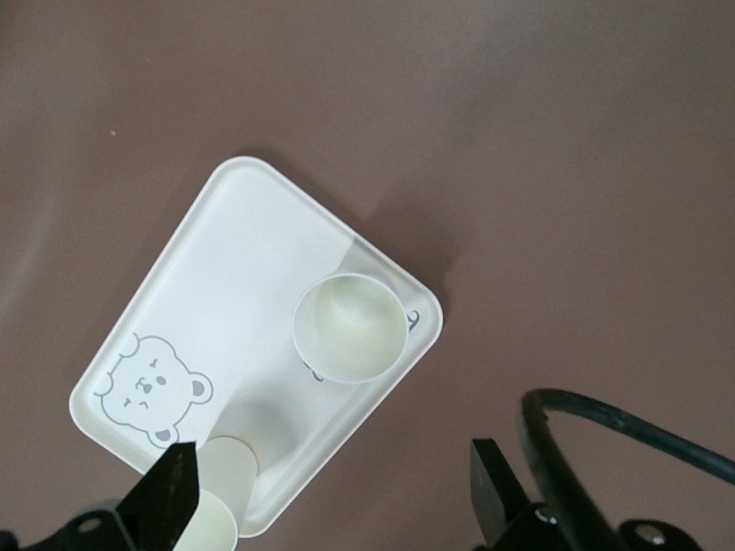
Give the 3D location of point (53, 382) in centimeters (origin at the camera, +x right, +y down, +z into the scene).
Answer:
(-29.7, 10.1, 43.1)

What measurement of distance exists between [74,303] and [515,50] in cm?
42.0

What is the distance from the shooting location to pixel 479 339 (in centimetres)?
38.5

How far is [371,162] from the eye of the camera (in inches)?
14.15

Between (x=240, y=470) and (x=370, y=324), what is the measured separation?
0.558 feet

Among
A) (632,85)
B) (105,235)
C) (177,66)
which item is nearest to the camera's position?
(632,85)

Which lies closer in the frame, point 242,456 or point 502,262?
point 502,262

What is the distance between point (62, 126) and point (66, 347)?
0.197 metres

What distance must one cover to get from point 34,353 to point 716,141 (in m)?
0.595

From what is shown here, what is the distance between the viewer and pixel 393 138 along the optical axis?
354mm

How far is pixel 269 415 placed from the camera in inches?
16.45

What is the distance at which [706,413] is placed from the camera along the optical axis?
383mm

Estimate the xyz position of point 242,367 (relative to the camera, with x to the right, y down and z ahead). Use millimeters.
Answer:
(-111, 81, 408)

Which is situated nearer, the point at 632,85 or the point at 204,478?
the point at 632,85

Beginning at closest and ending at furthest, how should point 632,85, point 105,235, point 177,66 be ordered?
1. point 632,85
2. point 177,66
3. point 105,235

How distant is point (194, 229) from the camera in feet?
1.246

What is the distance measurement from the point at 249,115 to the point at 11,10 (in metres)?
0.200

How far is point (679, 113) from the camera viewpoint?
1.090ft

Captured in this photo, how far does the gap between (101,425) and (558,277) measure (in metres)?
0.435

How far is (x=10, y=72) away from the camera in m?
0.366

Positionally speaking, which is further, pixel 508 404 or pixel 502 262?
pixel 508 404

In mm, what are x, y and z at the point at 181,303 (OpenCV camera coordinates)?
(-161, 24, 398)

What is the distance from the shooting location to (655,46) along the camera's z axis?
324 millimetres
